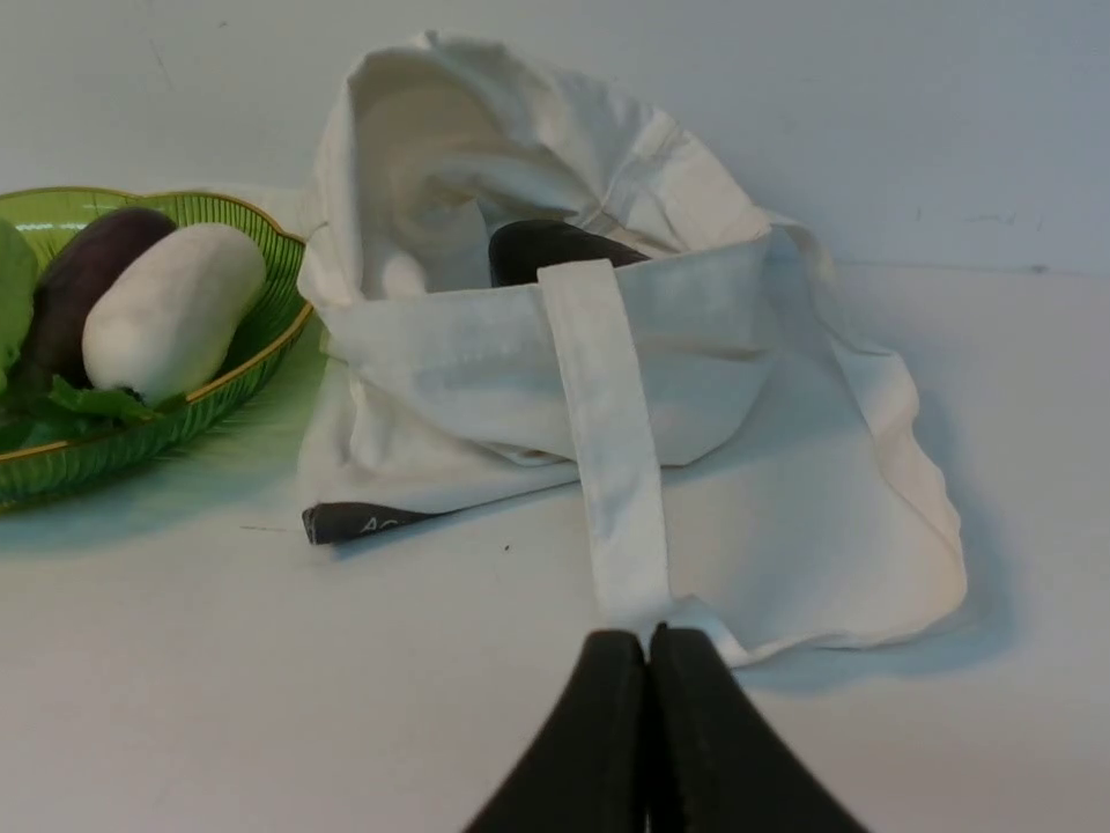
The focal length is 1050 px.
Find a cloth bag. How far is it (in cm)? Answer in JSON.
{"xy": [583, 377], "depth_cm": 31.7}
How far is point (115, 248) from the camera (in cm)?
43.3
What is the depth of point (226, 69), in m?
0.54
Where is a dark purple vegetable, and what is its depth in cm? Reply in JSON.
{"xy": [120, 235], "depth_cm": 44.0}
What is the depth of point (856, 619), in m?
0.34
